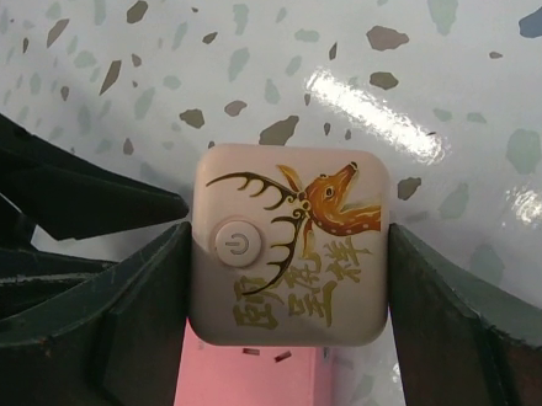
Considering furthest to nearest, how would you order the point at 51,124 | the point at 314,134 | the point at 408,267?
the point at 51,124
the point at 314,134
the point at 408,267

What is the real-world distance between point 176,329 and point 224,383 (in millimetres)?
93

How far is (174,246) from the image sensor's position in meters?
0.126

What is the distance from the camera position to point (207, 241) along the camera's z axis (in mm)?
132

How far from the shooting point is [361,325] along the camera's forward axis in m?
0.132

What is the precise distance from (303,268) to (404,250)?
0.089ft

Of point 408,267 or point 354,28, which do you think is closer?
point 408,267

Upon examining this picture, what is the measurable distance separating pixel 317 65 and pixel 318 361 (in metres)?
0.140

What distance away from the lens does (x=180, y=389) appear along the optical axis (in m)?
0.220

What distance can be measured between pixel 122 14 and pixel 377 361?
263mm

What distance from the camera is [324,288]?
0.131 meters

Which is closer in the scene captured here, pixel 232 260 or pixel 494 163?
pixel 232 260

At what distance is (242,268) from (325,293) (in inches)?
0.92

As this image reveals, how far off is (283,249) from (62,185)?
13.7 cm

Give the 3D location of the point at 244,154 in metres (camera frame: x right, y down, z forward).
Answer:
(-0.007, -0.014, 0.135)

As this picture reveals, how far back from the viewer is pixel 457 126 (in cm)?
20.4

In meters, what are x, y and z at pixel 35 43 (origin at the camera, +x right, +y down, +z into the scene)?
(-0.177, -0.120, 0.364)

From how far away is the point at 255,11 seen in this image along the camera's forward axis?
26.3 cm

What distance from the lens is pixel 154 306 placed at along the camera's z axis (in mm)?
110

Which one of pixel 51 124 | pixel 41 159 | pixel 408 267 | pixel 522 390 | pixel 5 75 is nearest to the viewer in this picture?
pixel 522 390

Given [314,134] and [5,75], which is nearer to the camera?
[314,134]

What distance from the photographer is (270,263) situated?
13.1 centimetres

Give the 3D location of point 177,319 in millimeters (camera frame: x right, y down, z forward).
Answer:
(-24, 31, 130)
